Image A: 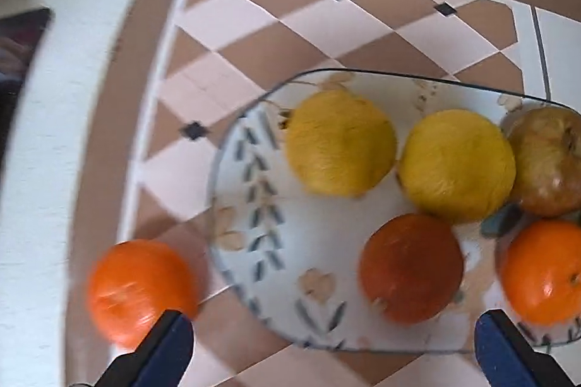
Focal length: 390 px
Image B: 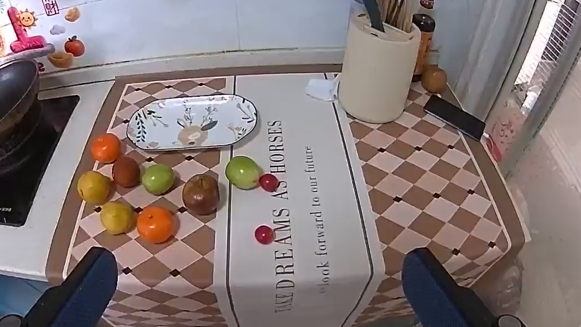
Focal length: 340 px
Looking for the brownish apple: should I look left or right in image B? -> left
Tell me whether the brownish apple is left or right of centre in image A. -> right
